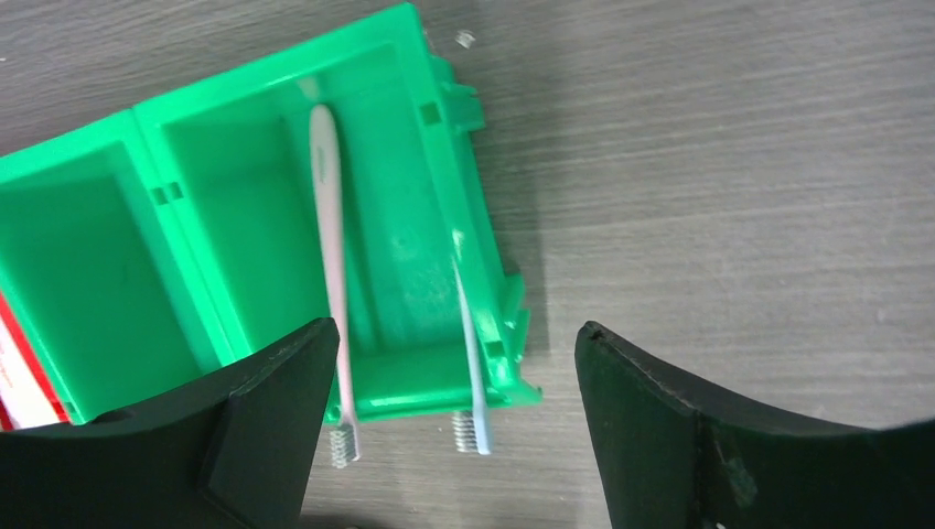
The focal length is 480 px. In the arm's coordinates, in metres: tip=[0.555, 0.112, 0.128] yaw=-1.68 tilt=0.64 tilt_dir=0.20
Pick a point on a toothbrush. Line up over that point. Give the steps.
Toothbrush: pixel (325, 157)
Spot straight below the gripper: (473, 295)
Gap right in the picture ≈ -0.087 m
Gap up in the picture ≈ 0.049 m
Picture right, in the arm's axes = (cos(yaw), sin(yaw)) = (cos(-1.68), sin(-1.68)) = (-0.109, -0.994)
Picture up, in the arm's axes = (-sin(yaw), cos(yaw)) = (0.994, -0.109)
Move = gap right × picture right + gap up × picture up = -0.087 × (-0.109, -0.994) + 0.049 × (0.994, -0.109) = (0.058, 0.081) m
New position = tip + move = (0.555, 0.112) + (0.058, 0.081) = (0.613, 0.193) m
Length of the move = √(0.058² + 0.081²) = 0.100 m
Lined up before moving (within 0.02 m)? 0.100 ≥ 0.02, so no
